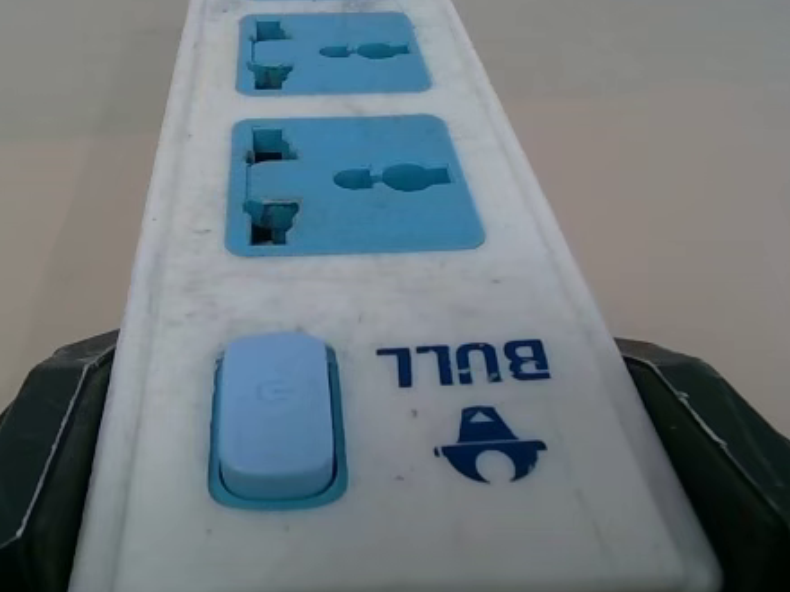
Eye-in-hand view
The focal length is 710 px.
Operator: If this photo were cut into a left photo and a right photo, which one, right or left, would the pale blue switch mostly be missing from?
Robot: right
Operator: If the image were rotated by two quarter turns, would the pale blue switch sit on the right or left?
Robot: right
